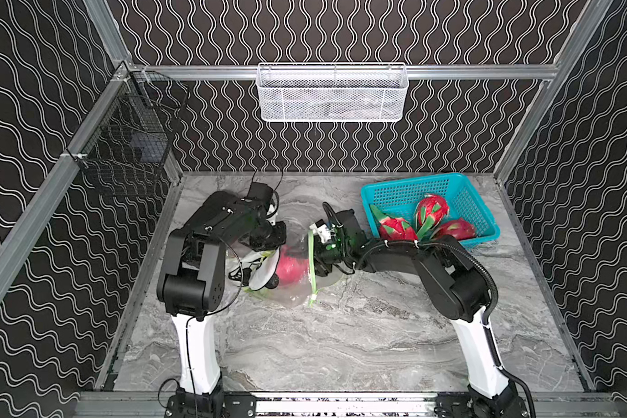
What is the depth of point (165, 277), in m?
0.552
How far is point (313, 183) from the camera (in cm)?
121.4
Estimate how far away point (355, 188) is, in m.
1.213
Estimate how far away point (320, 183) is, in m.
1.208
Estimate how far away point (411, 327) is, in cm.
89.2
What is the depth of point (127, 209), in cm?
97.1
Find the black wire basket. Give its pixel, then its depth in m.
(133, 138), 0.927 m
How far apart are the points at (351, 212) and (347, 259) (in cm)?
12.7
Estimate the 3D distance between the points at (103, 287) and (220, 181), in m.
0.497
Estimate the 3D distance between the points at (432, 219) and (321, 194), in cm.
37.7
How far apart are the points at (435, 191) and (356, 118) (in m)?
0.378
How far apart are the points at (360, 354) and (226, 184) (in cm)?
72.3
